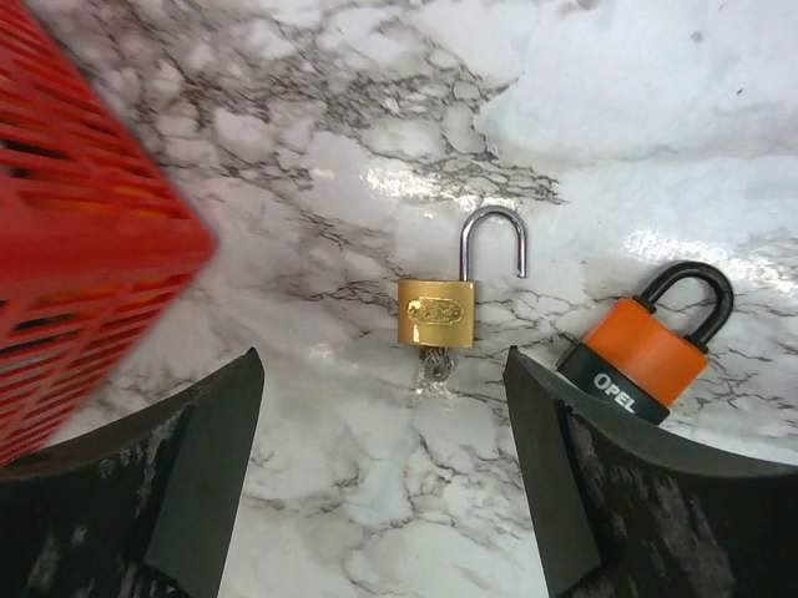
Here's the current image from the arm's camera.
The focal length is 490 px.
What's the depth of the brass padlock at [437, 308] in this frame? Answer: Approximately 229 mm.
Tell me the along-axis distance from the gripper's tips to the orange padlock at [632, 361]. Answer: 27 mm along the approach axis.
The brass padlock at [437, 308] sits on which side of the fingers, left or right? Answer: The answer is right.
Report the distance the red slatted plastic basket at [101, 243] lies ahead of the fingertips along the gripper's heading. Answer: 54 mm more.
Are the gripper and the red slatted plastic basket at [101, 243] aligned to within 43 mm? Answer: no
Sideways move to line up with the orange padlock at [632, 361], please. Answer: Approximately 100 mm to the right.
